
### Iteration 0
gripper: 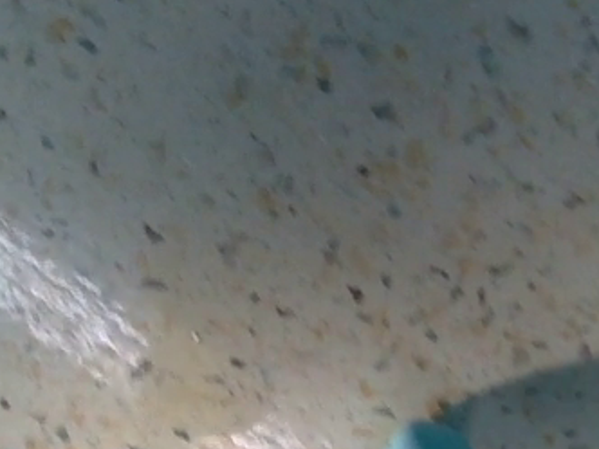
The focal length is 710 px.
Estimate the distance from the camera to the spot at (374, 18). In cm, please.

Approximately 9.7 cm

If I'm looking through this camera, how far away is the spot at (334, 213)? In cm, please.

Approximately 10.3 cm


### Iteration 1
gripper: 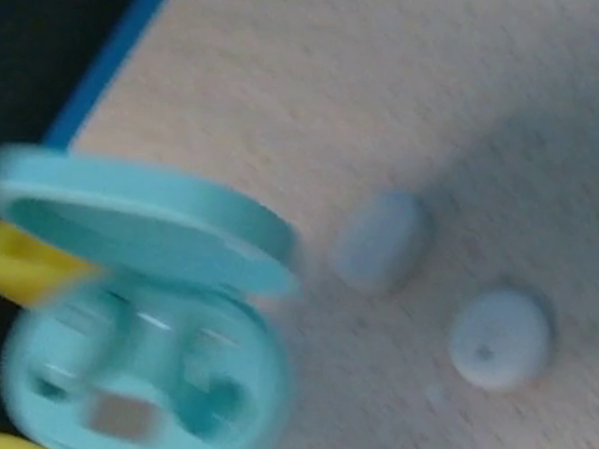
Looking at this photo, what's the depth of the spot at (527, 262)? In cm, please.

Approximately 35.5 cm

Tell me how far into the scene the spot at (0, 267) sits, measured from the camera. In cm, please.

Approximately 16.5 cm

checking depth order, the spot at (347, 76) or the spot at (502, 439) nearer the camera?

The spot at (502, 439)


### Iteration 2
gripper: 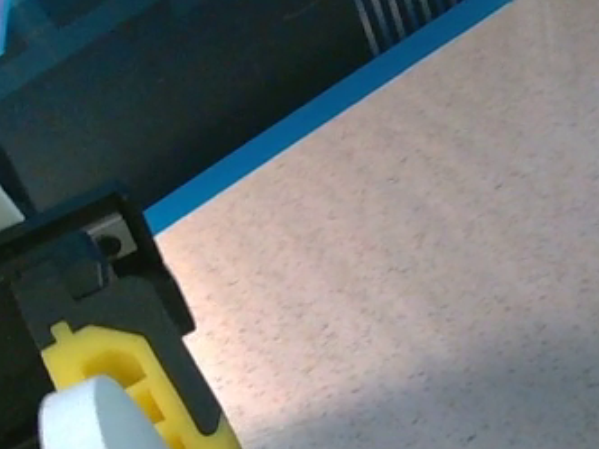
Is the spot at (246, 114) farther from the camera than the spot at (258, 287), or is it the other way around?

The spot at (246, 114)

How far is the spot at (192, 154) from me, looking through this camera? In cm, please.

Approximately 78.4 cm

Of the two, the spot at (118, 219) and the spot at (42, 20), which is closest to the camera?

The spot at (118, 219)


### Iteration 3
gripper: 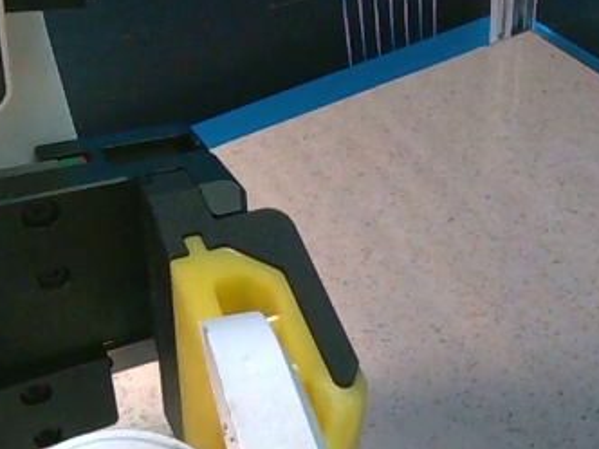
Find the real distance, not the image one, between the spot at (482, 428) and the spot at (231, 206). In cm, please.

Approximately 34.7 cm

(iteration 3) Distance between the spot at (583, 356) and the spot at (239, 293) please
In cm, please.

Approximately 40.3 cm

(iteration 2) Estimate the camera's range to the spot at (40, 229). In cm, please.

Approximately 16.6 cm

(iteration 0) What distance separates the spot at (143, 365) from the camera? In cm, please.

Approximately 11.0 cm

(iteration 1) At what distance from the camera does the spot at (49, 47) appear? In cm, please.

Approximately 71.4 cm

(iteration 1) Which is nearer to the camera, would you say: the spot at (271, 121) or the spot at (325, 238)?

The spot at (325, 238)

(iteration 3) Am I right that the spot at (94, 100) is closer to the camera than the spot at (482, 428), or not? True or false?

False

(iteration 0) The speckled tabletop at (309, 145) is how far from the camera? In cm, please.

Approximately 10.1 cm

